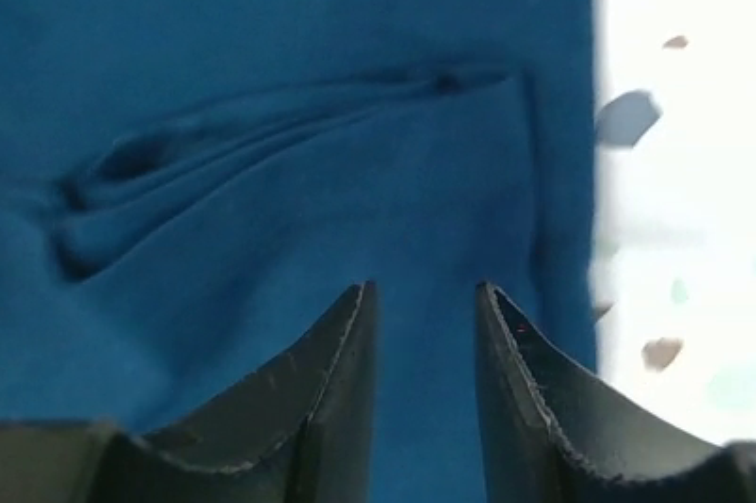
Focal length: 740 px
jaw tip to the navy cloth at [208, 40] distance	0.09 m
